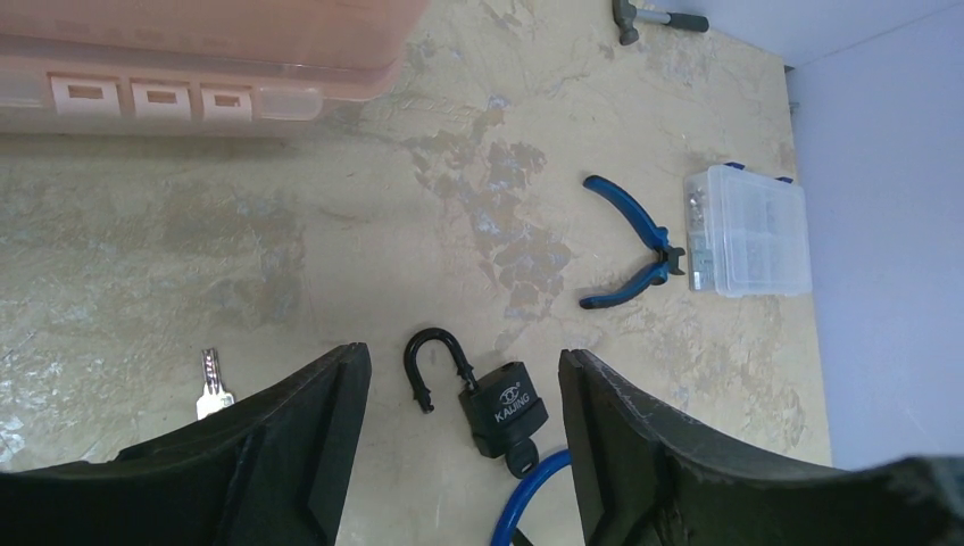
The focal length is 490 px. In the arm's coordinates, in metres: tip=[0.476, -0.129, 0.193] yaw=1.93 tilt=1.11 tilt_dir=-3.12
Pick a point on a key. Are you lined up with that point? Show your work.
Key: at (212, 393)
Where the gripper would land if lowered straight down: (309, 355)
Error right in the picture ≈ -0.050 m
Error up in the picture ≈ -0.020 m
Picture right, in the arm's axes = (cos(yaw), sin(yaw)) = (cos(1.93), sin(1.93)) = (-0.352, 0.936)
Picture up, in the arm's axes = (-sin(yaw), cos(yaw)) = (-0.936, -0.352)
Move = error right · picture right + error up · picture up = -0.050 · (-0.352, 0.936) + (-0.020) · (-0.936, -0.352) = (0.036, -0.040) m
Goal = tip + move = (0.476, -0.129) + (0.036, -0.040) = (0.512, -0.169) m
Distance to move = √(0.036² + (-0.040)²) = 0.054 m
Lined up (within 0.02 m)? 0.054 ≥ 0.02, so no
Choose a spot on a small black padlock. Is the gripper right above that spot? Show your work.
Small black padlock: at (504, 406)
Where the gripper would land if lowered straight down: (309, 355)
Error right in the picture ≈ 0.129 m
Error up in the picture ≈ -0.034 m
Picture right, in the arm's axes = (cos(yaw), sin(yaw)) = (cos(1.93), sin(1.93)) = (-0.352, 0.936)
Picture up, in the arm's axes = (-sin(yaw), cos(yaw)) = (-0.936, -0.352)
Move = error right · picture right + error up · picture up = 0.129 · (-0.352, 0.936) + (-0.034) · (-0.936, -0.352) = (-0.014, 0.133) m
Goal = tip + move = (0.476, -0.129) + (-0.014, 0.133) = (0.462, 0.004) m
Distance to move = √((-0.014)² + 0.133²) = 0.134 m
Lined up (within 0.02 m)? 0.134 ≥ 0.02, so no
